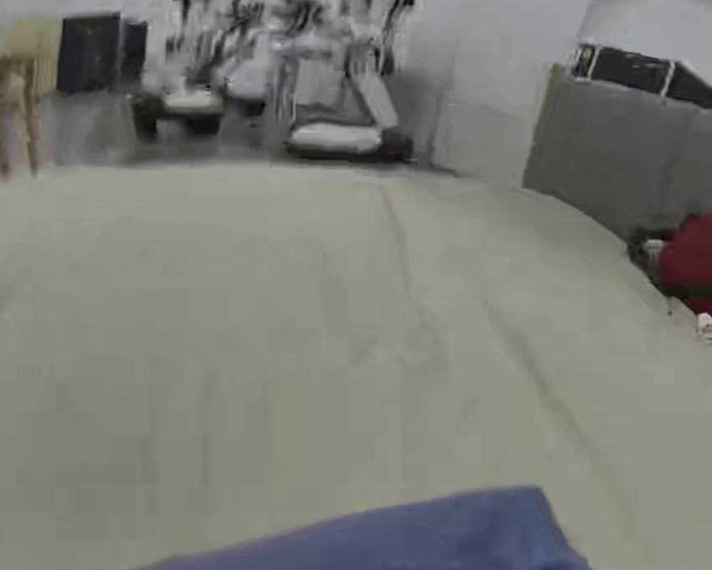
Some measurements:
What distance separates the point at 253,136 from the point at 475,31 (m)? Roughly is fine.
1.89 m

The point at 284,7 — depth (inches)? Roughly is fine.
90 in

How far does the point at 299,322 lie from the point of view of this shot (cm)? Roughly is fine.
45 cm

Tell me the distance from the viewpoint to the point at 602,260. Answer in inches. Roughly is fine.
30 in

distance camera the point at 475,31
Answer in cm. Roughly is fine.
295 cm

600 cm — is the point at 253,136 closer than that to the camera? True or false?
true

